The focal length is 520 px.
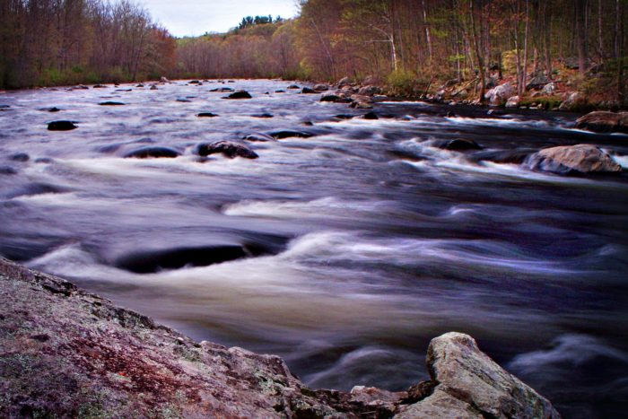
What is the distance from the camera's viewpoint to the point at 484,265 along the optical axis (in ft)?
13.8

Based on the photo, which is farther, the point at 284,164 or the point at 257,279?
the point at 284,164

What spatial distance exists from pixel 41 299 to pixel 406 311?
2280mm

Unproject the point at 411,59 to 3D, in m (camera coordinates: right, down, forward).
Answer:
(6.84, -10.53, 36.47)

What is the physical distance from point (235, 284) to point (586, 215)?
4471 millimetres

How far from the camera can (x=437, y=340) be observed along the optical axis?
187 cm

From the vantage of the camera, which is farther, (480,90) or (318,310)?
(480,90)

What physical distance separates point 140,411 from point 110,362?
0.21 m

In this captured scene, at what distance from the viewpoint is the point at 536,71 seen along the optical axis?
26516mm

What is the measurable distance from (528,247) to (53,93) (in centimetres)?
2835

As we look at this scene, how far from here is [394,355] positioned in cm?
268

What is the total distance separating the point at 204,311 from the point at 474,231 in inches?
124

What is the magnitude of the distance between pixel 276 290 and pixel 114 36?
65.4 m

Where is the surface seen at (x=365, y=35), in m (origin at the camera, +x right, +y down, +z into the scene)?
(3.91, -13.20, 39.34)

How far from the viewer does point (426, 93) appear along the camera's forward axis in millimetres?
28844

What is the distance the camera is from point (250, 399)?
1355mm

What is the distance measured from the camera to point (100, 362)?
1207 millimetres

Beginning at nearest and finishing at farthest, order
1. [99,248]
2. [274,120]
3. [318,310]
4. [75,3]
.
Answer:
[318,310]
[99,248]
[274,120]
[75,3]

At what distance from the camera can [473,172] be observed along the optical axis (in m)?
8.66

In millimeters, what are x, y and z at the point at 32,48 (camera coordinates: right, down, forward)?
(-17937, -10241, 33094)

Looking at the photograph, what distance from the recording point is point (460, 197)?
6.91 metres

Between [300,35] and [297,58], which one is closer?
[300,35]

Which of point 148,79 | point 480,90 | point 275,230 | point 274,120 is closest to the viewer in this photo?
point 275,230
